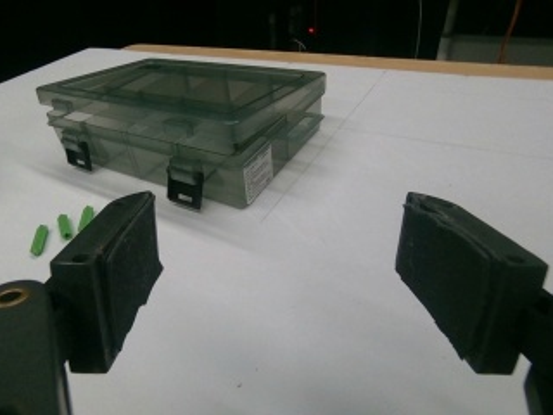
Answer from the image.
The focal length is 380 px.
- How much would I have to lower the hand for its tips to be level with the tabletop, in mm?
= 78
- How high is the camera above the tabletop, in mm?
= 153
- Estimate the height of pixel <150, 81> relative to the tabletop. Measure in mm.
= 41
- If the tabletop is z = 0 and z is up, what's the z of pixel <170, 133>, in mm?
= 51
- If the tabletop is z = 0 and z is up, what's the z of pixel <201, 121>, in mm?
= 62
